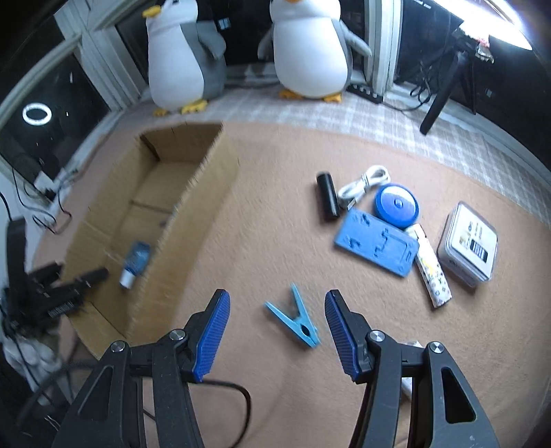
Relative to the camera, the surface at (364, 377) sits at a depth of 6.2 centimeters.
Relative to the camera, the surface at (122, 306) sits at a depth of 19.7 centimeters.
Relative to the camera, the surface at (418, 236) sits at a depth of 17.7 centimeters.
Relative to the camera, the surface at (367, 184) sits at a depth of 20.1 centimeters.
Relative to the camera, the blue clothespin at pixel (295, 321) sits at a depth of 16.5 centimeters.
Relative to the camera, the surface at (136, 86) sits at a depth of 44.1 centimeters.
